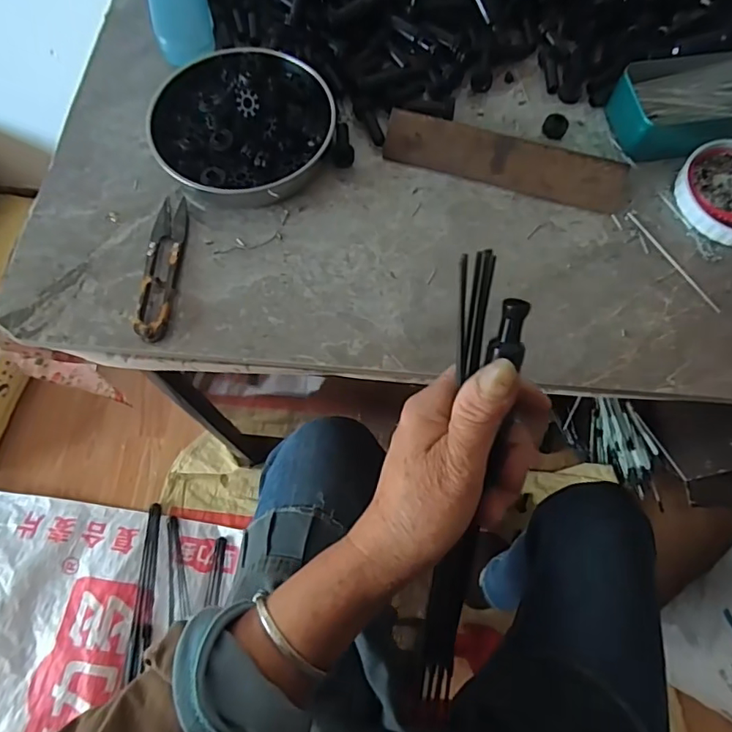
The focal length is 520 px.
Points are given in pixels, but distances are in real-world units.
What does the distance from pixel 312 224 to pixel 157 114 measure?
0.151m

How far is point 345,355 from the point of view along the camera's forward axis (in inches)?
14.04

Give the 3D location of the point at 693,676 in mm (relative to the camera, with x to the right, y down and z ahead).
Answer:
(567, 538, 904)

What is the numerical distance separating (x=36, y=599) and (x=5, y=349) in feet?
2.831

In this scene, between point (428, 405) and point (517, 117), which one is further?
point (517, 117)

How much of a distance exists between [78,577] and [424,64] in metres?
1.084

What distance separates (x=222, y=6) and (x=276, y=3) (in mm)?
48

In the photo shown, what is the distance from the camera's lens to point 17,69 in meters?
1.175

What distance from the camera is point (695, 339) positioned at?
362 millimetres

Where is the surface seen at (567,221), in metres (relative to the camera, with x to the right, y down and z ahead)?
(0.154, -0.110, 0.398)

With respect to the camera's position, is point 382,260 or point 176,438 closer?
point 382,260

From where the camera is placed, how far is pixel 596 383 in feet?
1.151

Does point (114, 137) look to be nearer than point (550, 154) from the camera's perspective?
No

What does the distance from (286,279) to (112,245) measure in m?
0.136

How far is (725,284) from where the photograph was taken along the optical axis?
1.241 feet

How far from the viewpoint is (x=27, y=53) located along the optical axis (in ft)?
3.888

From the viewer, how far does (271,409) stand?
46.08 inches

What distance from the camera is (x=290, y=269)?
381 mm

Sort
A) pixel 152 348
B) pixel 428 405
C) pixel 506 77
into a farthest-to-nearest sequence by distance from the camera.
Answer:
pixel 506 77 → pixel 152 348 → pixel 428 405

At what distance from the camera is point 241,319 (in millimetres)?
367

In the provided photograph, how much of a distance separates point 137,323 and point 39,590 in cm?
94.6

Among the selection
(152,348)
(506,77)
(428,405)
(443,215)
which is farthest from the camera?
(506,77)

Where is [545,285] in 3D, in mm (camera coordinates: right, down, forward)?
(130, -59, 379)
